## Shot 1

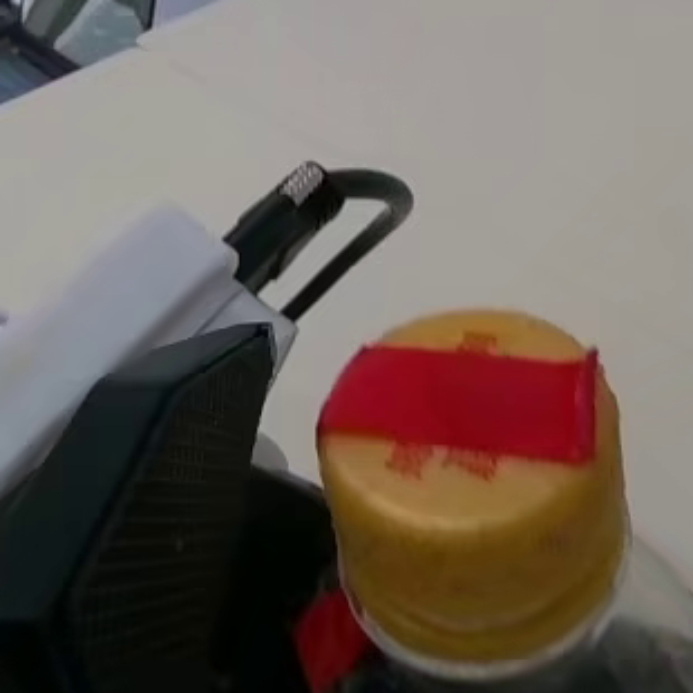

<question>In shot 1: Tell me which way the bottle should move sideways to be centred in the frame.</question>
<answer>left</answer>
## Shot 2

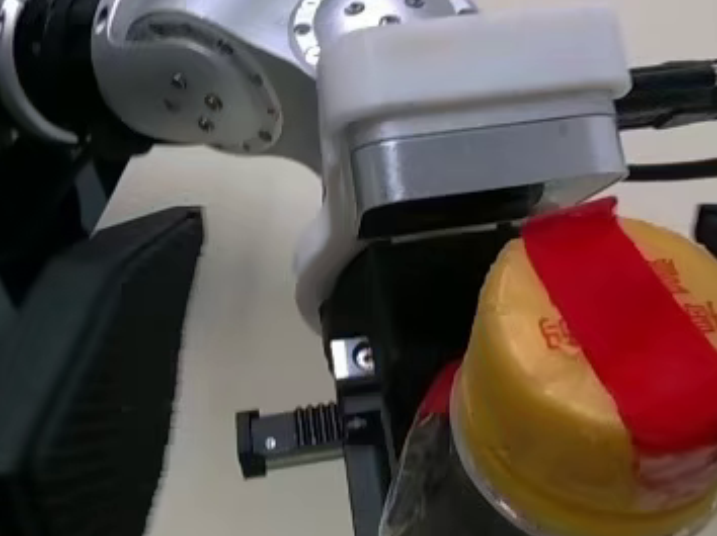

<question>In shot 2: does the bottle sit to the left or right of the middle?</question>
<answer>right</answer>
